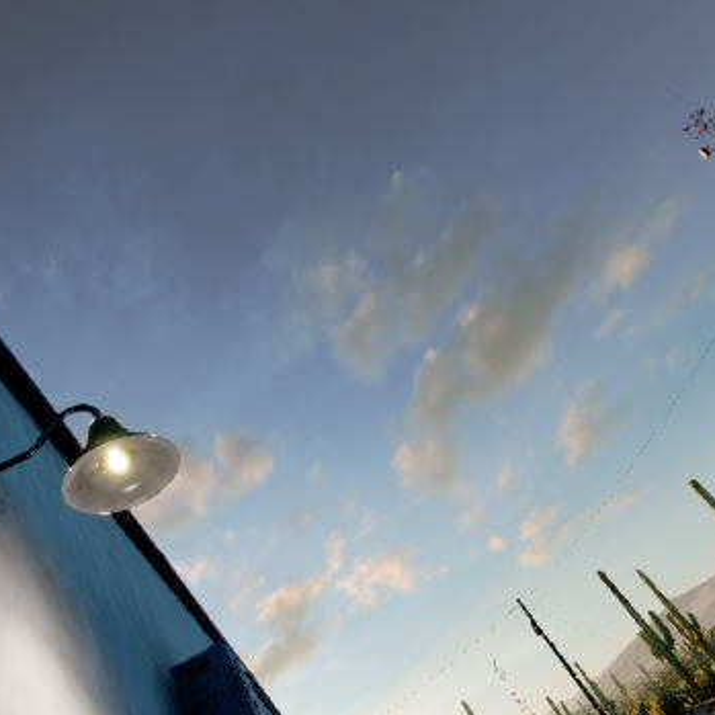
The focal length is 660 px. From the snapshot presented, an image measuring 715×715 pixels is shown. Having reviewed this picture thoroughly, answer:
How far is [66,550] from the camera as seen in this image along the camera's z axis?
3.25m

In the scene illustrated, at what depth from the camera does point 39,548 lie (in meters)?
2.83

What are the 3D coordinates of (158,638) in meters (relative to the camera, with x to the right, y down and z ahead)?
(-1.44, 2.04, 4.48)

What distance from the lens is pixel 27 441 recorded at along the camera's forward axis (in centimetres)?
361

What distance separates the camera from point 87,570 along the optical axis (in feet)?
11.3

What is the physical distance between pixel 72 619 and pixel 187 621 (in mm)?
3960

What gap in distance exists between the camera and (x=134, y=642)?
3684 millimetres

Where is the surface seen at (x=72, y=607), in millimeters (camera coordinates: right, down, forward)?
(-1313, 1160, 2858)

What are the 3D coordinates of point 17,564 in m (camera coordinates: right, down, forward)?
(-1.33, 0.82, 2.44)

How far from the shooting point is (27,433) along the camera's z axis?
12.2 feet

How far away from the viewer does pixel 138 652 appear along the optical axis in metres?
3.65

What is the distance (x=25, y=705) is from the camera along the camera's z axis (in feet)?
6.17

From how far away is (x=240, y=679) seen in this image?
407 cm

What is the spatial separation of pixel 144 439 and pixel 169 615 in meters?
3.60
